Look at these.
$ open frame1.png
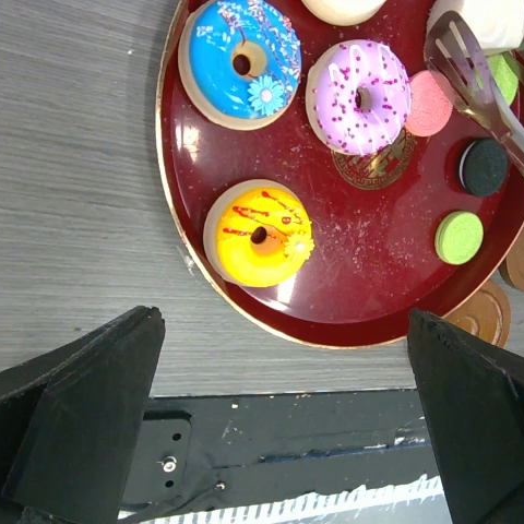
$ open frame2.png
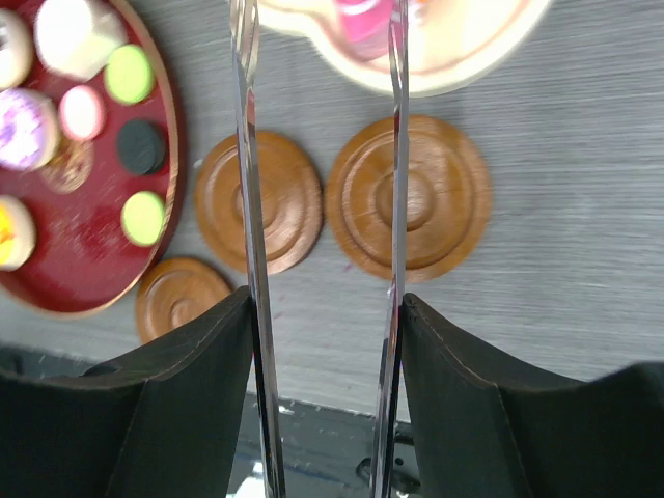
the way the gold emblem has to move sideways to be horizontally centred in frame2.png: right.
